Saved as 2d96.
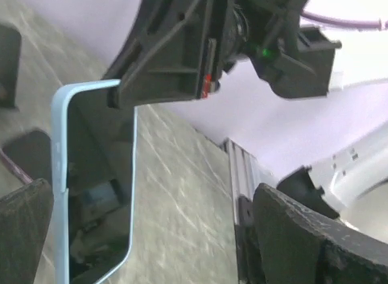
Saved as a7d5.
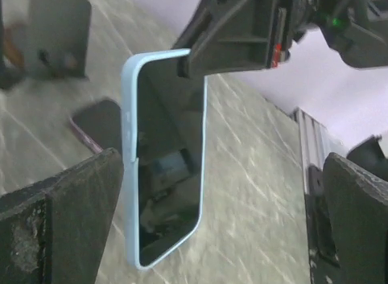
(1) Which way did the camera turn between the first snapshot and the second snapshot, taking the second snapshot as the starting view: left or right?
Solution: Right
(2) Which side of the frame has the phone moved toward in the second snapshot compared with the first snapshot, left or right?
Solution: Right
